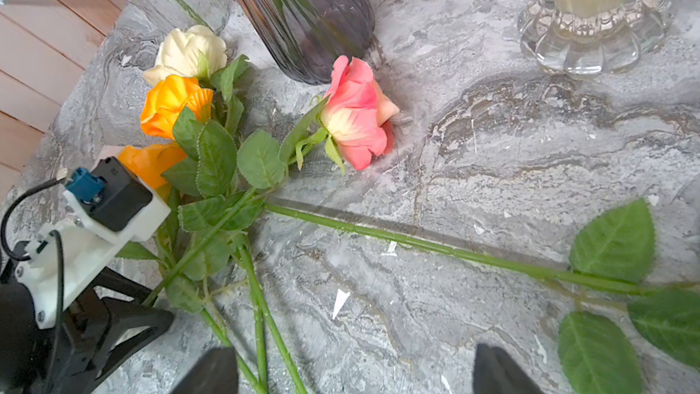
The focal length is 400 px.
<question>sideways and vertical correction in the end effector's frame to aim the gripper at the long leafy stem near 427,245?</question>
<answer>44 mm right, then 91 mm down</answer>
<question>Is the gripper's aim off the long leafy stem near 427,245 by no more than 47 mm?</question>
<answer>no</answer>
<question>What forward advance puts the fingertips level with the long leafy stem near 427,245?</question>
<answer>147 mm</answer>
